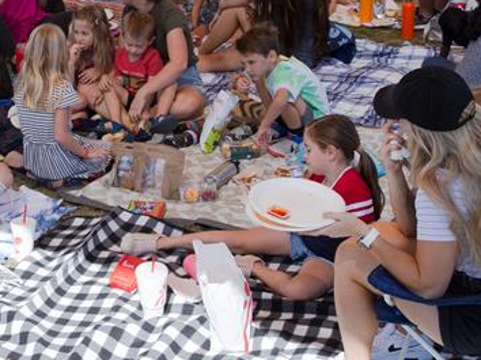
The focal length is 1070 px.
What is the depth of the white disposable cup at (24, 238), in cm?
508.2
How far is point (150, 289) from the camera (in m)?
4.539
